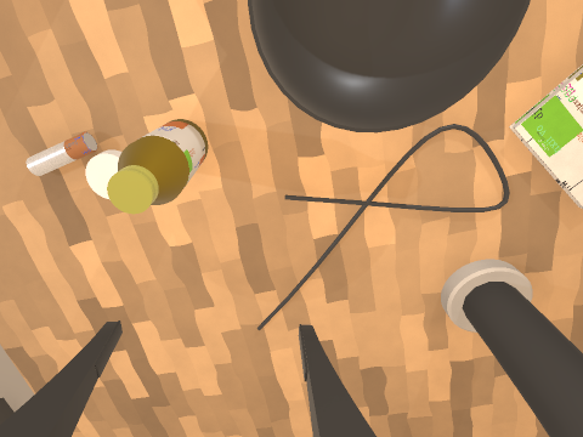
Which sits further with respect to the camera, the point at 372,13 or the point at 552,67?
the point at 552,67

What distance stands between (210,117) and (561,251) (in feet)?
1.32

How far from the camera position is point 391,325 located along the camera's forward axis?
0.45m

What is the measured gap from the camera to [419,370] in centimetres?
48.5

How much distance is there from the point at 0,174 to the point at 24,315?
7.70 inches

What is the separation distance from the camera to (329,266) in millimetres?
413

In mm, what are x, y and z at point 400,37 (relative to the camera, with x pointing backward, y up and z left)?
(-315, 157, -92)

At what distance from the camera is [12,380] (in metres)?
1.42

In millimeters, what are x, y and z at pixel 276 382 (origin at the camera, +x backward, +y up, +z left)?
(-488, -229, 23)

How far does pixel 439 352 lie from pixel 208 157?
1.246ft

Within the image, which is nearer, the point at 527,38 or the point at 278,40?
the point at 278,40

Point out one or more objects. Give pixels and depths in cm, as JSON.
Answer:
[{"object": "cap", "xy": [102, 171], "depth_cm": 33.7}, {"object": "battery", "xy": [62, 154], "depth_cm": 32.4}, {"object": "bottle", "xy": [157, 166], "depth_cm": 23.5}]

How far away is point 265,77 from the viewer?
32.5cm

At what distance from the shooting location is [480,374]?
19.30 inches

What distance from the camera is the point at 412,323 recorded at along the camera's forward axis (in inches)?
17.78

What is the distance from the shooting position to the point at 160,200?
9.88 inches

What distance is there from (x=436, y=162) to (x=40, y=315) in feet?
1.68

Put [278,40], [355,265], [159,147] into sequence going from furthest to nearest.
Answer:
[355,265] > [278,40] > [159,147]
